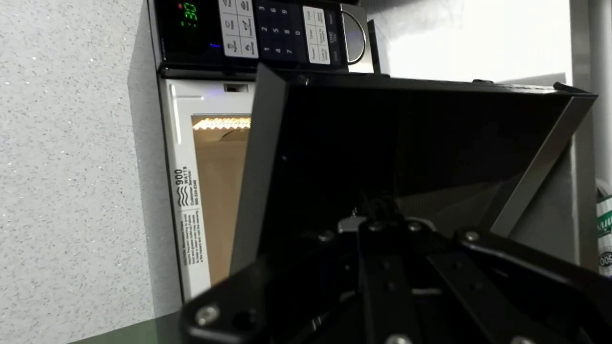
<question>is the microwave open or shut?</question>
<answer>it's open, with the door swung partway out.</answer>
<question>Distance from camera: which is greater, the point at (491, 65) or the point at (499, 313)? Tell me briefly.</question>
<answer>The point at (491, 65) is the farther one.</answer>
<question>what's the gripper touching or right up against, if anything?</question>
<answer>looks like the microwave door</answer>
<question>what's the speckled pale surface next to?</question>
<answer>it's next to the microwave, running along its side.</answer>
<question>Distance, the point at (499, 313) to the control panel near (287, 38)? A rough figure will do. Tell me briefly.</question>
<answer>Around 369 mm.</answer>
<question>How much farther than the control panel near (287, 38) is the point at (52, 221) from the camera? A rough figure will do. Tell me briefly.</question>
<answer>That's about 301 mm.</answer>
